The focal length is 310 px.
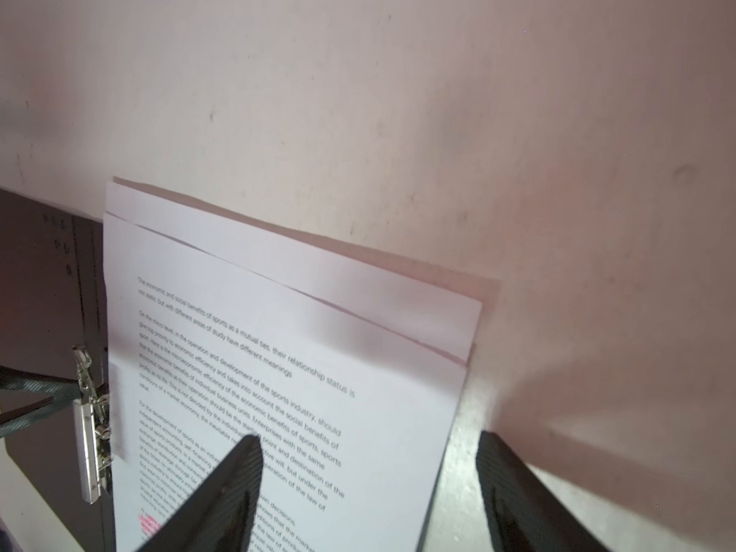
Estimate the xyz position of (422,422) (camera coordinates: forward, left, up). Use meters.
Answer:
(0.108, -0.019, -0.048)

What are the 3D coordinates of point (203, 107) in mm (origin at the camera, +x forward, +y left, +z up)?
(134, 72, 69)

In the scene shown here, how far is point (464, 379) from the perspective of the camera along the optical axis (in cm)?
9.9

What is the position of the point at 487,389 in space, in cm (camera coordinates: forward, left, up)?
(9.6, -3.7, -3.3)

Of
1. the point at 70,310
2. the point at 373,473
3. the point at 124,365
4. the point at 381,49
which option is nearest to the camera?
the point at 381,49

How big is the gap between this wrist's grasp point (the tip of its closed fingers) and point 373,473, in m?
0.035

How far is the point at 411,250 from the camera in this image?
101mm

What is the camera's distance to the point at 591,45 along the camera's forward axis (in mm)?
73

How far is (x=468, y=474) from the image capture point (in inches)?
4.09

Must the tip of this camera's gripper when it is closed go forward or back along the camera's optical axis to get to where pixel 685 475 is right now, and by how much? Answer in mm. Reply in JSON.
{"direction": "back", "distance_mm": 18}

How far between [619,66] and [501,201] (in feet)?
0.119

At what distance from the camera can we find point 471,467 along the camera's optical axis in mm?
103

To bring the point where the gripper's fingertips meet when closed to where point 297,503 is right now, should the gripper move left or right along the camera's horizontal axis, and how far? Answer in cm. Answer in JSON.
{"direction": "left", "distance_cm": 3.1}

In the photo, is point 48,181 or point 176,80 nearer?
point 176,80

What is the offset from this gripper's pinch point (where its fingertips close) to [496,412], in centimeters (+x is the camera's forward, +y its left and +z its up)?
(0.2, -4.1, 1.0)

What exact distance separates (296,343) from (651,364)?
0.113 meters

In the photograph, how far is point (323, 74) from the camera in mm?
105

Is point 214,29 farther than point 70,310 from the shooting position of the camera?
No

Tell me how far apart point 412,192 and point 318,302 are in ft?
0.175

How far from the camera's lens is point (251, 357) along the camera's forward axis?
144 millimetres

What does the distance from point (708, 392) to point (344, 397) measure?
10.4 centimetres

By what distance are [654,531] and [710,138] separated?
3.61 inches

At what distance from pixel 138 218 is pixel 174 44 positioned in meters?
0.084

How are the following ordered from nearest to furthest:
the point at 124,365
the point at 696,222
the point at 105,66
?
the point at 696,222
the point at 105,66
the point at 124,365

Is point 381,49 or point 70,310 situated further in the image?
point 70,310

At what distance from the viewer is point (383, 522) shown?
0.123 m

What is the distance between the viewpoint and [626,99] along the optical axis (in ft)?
0.233
